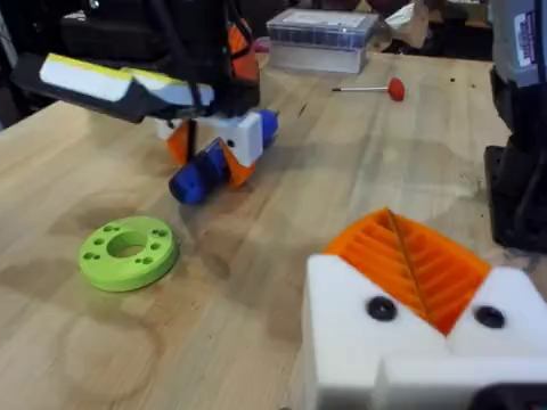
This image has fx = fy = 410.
Question: please estimate depth for the red-handled rod at (374, 88)
Report lengths in mm. Return JSON.
Answer: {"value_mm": 750}

Question: Does the camera see point (133, 240) at a greater distance than point (457, 368)? Return JSON.
Answer: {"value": true}

Question: Is point (229, 270) or point (429, 40) the nearer one? Return JSON.
Answer: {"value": "point (229, 270)"}

Question: Tell me the distance from the viewpoint to point (195, 311). Report lengths in mm. Return JSON.
Answer: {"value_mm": 359}

Question: which one is more distant point (15, 96) or point (243, 245)
Return JSON.
Answer: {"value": "point (15, 96)"}

